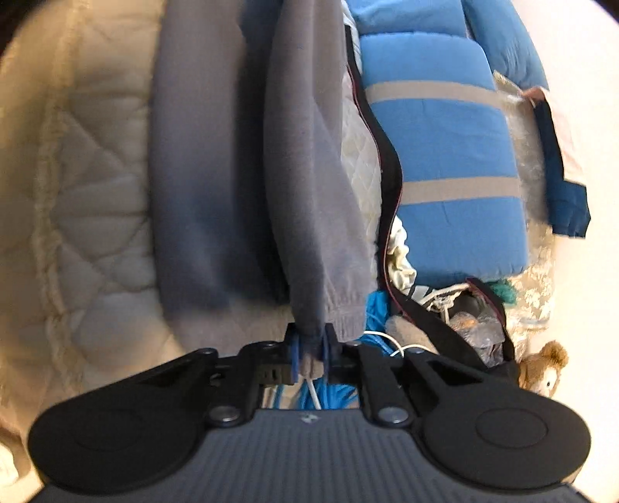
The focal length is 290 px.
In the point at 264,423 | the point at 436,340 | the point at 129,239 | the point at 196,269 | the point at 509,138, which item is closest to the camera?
the point at 264,423

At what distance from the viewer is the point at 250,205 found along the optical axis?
16.1cm

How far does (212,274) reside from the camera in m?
0.15

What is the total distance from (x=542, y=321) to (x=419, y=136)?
0.56 meters

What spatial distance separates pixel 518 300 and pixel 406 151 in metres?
0.47

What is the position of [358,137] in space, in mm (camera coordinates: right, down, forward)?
(80, -193, 412)

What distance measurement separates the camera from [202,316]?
15.4cm

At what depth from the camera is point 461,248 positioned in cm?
49.7

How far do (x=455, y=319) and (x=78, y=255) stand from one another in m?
0.56

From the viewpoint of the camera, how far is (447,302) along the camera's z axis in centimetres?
46.4

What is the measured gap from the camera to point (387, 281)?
1.514ft

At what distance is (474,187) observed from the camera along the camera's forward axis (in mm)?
479

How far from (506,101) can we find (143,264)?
0.83 m

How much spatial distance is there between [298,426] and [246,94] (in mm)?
175

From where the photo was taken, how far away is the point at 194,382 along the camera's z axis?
0.07 m

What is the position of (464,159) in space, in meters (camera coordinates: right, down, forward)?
(0.307, -0.200, 0.476)

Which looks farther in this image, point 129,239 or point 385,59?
point 385,59

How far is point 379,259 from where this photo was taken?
47.0 cm

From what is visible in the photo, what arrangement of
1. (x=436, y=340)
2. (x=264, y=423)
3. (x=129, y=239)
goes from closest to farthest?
(x=264, y=423) → (x=129, y=239) → (x=436, y=340)

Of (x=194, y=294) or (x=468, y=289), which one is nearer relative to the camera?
(x=194, y=294)

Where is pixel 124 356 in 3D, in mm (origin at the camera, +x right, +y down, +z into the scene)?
(-94, 49, 120)

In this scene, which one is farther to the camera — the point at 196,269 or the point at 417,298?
the point at 417,298

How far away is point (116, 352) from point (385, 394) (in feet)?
0.42
